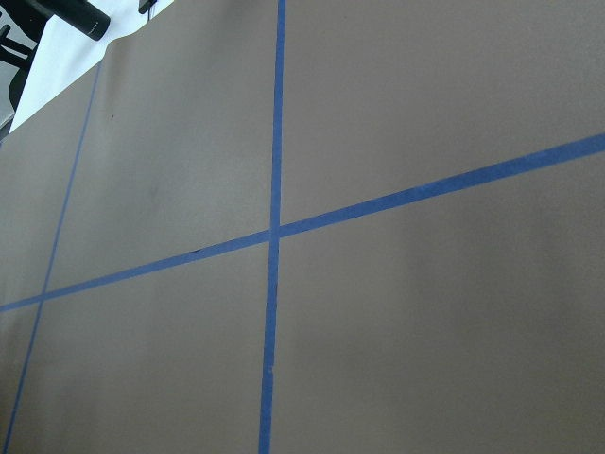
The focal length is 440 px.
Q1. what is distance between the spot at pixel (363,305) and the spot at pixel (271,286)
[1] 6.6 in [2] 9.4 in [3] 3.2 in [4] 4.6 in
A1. 3

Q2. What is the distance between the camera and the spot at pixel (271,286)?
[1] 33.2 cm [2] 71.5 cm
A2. 1

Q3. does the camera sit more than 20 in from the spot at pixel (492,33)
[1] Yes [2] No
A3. 2

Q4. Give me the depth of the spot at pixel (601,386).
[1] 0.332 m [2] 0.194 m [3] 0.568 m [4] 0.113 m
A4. 2

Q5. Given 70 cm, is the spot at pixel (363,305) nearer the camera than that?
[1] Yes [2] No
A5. 1

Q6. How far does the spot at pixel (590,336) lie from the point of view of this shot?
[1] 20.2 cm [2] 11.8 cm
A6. 1

